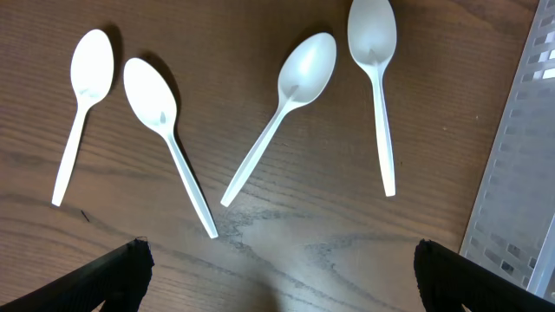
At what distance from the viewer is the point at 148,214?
0.857 ft

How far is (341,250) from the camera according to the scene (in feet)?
0.84

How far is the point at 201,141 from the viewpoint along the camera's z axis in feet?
0.81

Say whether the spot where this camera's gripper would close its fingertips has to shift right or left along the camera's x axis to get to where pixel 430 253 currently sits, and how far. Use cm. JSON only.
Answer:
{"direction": "right", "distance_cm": 4.7}

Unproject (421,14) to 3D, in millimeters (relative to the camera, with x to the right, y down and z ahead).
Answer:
(113, -113, 222)

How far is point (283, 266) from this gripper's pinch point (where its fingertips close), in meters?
0.18

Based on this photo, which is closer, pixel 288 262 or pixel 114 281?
pixel 114 281

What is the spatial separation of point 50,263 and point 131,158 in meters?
0.14

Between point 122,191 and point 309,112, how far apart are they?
0.18 meters

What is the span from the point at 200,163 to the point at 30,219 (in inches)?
7.09

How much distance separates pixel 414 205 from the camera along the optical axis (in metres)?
0.25

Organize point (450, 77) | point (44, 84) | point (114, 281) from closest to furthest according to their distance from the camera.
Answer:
1. point (114, 281)
2. point (450, 77)
3. point (44, 84)

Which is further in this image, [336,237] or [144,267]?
[336,237]

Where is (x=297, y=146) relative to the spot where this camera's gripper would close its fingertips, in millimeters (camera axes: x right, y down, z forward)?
(16, -42, 148)

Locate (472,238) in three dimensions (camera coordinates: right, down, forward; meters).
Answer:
(0.164, 0.070, 0.237)

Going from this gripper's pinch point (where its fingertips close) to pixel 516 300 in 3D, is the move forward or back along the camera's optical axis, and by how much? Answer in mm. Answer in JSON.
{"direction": "back", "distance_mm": 38}

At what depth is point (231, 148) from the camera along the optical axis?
247 millimetres

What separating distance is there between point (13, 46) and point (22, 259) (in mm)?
202

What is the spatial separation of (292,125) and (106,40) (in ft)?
0.55

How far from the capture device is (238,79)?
0.24 meters

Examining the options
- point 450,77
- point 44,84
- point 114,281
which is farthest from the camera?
point 44,84

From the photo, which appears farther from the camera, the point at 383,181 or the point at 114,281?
the point at 383,181

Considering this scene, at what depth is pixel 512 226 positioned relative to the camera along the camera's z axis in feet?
0.64

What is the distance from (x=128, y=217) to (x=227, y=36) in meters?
0.19

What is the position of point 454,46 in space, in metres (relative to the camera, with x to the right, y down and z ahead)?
(0.141, -0.089, 0.224)

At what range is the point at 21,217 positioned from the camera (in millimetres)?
270

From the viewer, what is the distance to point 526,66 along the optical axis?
21.5cm
